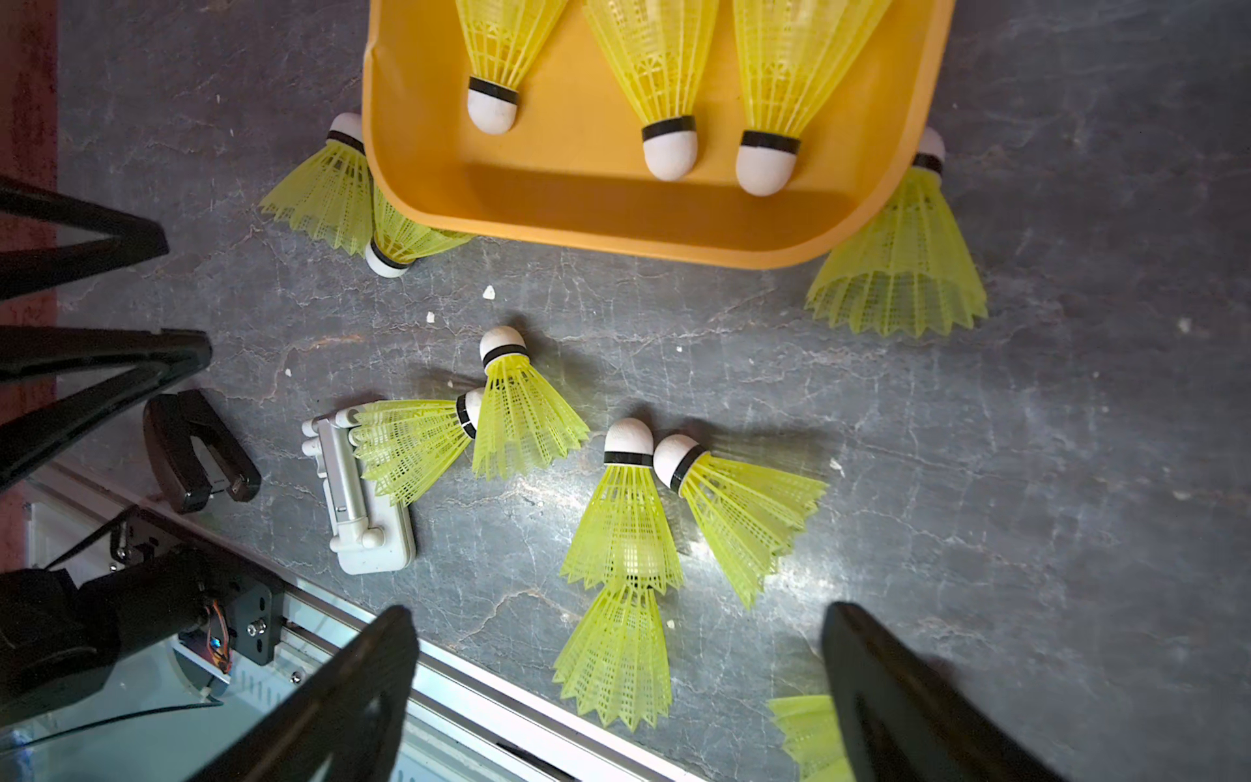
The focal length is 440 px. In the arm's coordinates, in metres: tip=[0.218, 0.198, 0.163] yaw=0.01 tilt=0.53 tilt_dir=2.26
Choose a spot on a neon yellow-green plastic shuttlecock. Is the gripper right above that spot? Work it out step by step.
Neon yellow-green plastic shuttlecock: pixel (614, 658)
Going straight down, the gripper lands at: (709, 483)
Offset right in the picture ≈ -0.044 m
Offset up in the picture ≈ -0.086 m
Picture right, in the arm's axes = (cos(yaw), sin(yaw)) = (cos(0.01), sin(0.01)) = (1.000, 0.010)
Picture up, in the arm's axes = (-sin(yaw), cos(yaw)) = (-0.010, 1.000)
Move = offset right · picture right + offset up · picture up = -0.044 · (1.000, 0.010) + (-0.086) · (-0.010, 1.000) = (-0.043, -0.086) m
Target = tip + move = (0.218, 0.198) + (-0.043, -0.086) = (0.175, 0.112) m
Distance to move = √((-0.043)² + (-0.086)²) = 0.096 m
Lined up (within 0.02 m)? 0.096 ≥ 0.02, so no
